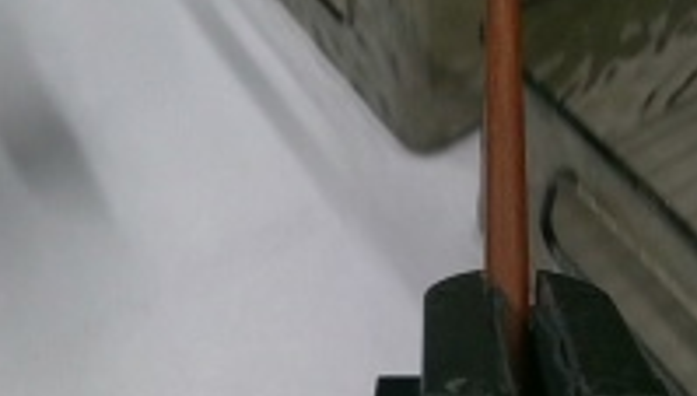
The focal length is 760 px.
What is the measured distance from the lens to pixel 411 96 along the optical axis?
0.784 feet

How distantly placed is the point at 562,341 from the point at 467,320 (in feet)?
0.037

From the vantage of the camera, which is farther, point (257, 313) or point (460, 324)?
point (257, 313)

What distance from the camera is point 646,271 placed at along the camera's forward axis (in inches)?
6.21

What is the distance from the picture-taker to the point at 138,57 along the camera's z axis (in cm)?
30.2

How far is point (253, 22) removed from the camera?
1.009ft

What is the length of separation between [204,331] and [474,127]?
11.0 cm

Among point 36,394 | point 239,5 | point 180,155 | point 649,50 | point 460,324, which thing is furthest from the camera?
point 239,5

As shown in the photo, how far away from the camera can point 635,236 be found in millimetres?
155

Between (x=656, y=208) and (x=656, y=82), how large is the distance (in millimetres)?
121

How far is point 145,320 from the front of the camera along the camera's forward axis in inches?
9.10

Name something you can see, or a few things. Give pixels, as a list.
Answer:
- thin reddish-brown chopstick (502, 120)

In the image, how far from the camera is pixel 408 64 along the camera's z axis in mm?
228

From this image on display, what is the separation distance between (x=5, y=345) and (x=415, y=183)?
133 millimetres

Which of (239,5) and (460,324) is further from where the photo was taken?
(239,5)

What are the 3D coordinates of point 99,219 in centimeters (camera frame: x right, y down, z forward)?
(-7.9, 0.7, 25.7)

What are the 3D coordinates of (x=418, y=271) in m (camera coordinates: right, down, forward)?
(0.022, 0.023, 0.231)

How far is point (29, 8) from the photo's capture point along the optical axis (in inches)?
12.82
